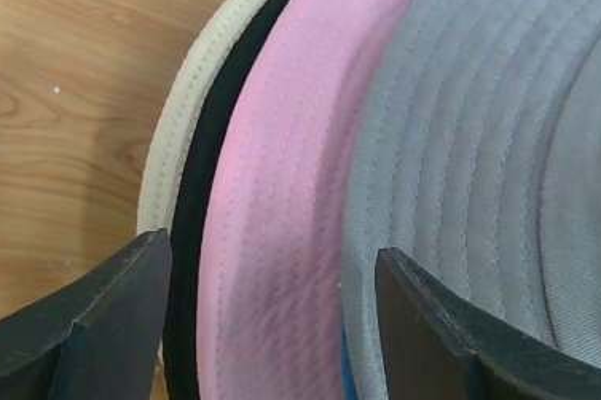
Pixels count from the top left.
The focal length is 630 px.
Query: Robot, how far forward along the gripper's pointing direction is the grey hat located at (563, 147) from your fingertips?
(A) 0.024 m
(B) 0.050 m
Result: A
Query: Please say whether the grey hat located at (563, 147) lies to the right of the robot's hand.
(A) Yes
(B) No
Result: A
